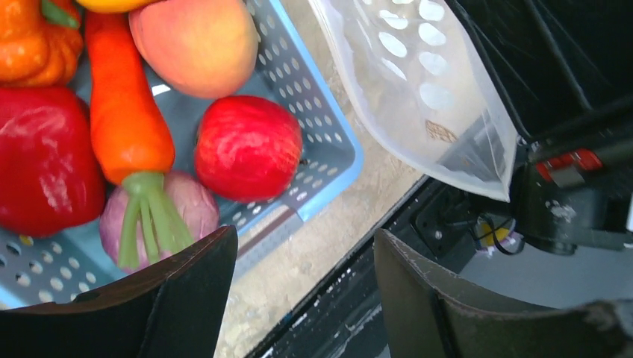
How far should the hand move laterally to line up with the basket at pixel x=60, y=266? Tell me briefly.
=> That's 158 mm left.
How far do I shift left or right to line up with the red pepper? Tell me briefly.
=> Roughly 142 mm left.
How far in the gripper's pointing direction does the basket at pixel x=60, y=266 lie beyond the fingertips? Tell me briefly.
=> Approx. 13 mm.
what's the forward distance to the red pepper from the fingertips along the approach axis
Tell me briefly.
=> 38 mm along the approach axis.
